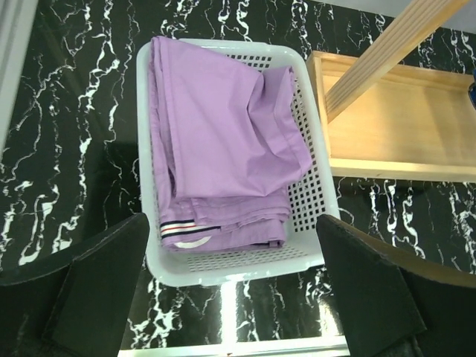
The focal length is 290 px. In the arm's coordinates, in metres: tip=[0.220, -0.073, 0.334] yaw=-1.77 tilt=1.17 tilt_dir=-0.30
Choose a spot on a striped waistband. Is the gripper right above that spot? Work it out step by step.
Striped waistband: at (178, 227)
Going straight down, the gripper lands at: (193, 249)
Gap right in the picture ≈ -0.022 m
Gap up in the picture ≈ 0.026 m
Picture right, in the arm's axes = (cos(yaw), sin(yaw)) = (cos(-1.77), sin(-1.77)) = (-0.198, -0.980)
Picture up, in the arm's axes = (-sin(yaw), cos(yaw)) = (0.980, -0.198)
Move = gap right × picture right + gap up × picture up = -0.022 × (-0.198, -0.980) + 0.026 × (0.980, -0.198) = (0.030, 0.016) m
Target = tip + move = (0.220, -0.073) + (0.030, 0.016) = (0.250, -0.057) m
Distance to move = √(0.030² + 0.016²) = 0.034 m
Lined up (within 0.02 m)? 0.034 ≥ 0.02, so no
